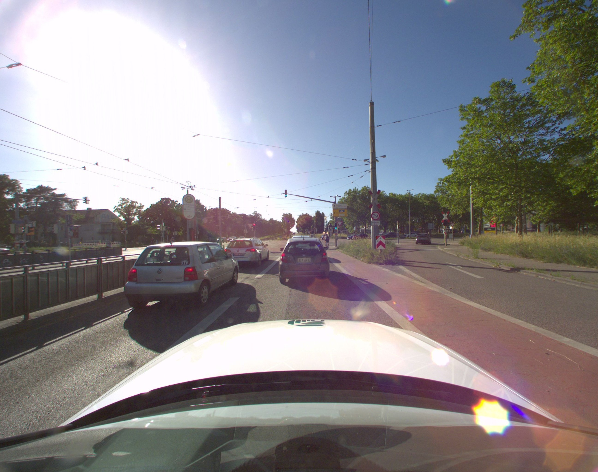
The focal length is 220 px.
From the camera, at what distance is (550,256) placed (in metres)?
10.3

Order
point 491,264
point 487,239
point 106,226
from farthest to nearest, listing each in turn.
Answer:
point 106,226 > point 487,239 > point 491,264

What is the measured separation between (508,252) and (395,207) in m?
68.4

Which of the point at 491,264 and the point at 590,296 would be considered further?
the point at 491,264

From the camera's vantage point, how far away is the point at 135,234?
172ft

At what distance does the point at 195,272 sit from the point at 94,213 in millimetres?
101086

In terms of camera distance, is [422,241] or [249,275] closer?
[249,275]

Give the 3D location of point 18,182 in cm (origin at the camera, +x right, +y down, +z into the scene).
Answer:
(-7705, -1388, 6055)

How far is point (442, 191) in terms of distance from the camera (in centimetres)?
4812

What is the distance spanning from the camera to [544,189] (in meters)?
19.0

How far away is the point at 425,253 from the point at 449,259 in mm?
3947

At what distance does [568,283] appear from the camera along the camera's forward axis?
687 cm

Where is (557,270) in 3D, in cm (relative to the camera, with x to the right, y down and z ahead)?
(960, 135, 846)

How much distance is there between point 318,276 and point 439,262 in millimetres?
8812

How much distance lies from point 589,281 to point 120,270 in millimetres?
13551

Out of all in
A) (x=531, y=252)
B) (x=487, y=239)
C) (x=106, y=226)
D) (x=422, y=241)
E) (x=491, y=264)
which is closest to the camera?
(x=491, y=264)

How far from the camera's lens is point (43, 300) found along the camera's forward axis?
431cm

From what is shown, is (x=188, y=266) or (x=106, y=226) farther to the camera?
(x=106, y=226)

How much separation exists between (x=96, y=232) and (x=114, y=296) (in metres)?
80.7

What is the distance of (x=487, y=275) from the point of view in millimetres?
8409

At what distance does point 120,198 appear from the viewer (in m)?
62.9

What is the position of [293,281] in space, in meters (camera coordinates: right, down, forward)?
(-0.29, 1.45, 6.95)

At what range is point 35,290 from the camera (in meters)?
4.20
